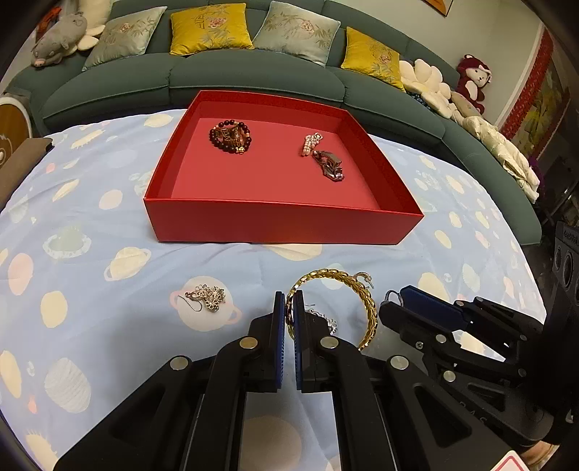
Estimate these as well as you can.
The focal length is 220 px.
- Distance from camera to point <328, 157>: does it exceed 10 centimeters? Return a boolean.
- true
- How much distance separates the camera from point <385, 367> in cm?
- 6.6 centimeters
- Tell me which of point <207, 236> and point <299, 61> sits nearer to the lens.
- point <207, 236>
